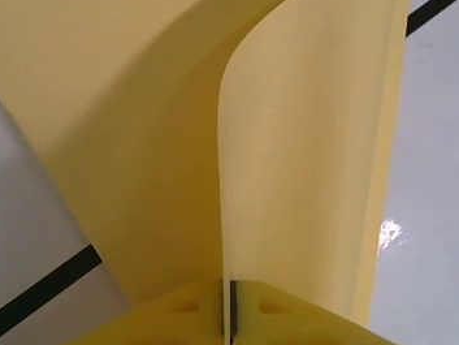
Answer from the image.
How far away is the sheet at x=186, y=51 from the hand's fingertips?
49 mm

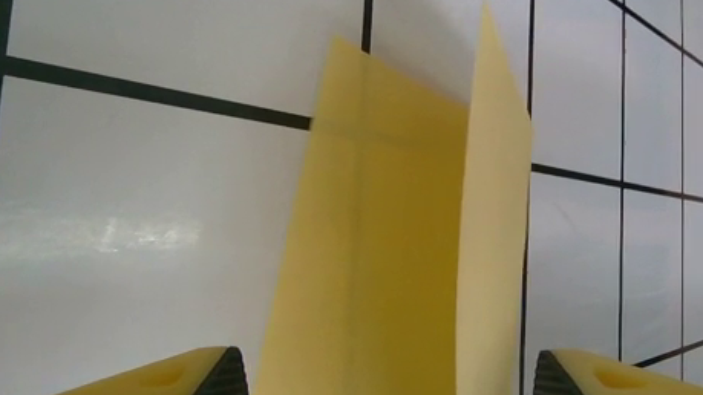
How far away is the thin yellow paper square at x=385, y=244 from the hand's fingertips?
101 mm

